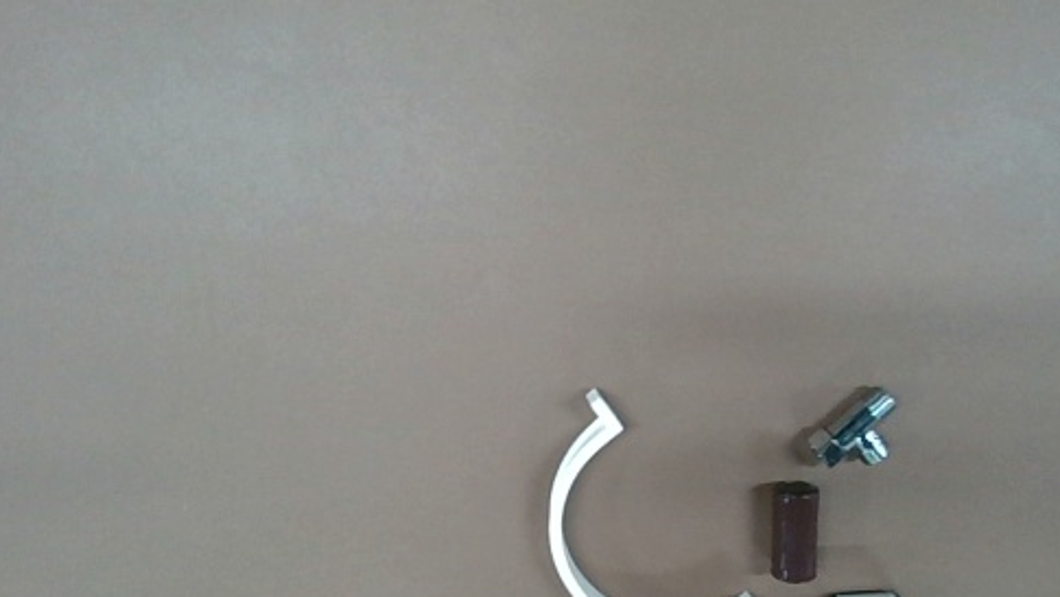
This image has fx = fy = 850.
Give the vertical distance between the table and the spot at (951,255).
Approximately 0.0 inches.
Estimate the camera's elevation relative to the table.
Approximately 20.6 inches.
